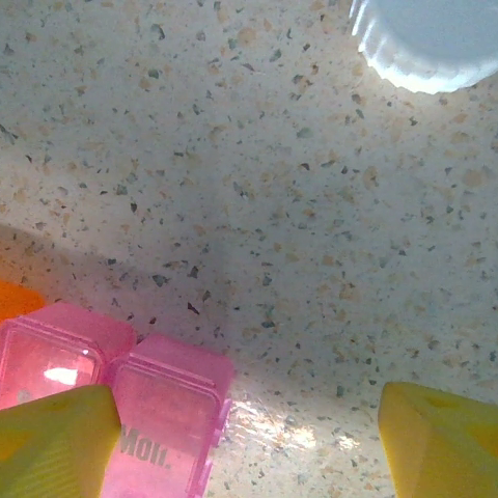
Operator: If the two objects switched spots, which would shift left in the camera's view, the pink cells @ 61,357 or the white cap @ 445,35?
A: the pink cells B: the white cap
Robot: B
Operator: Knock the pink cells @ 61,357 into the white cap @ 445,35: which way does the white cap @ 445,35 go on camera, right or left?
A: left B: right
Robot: B
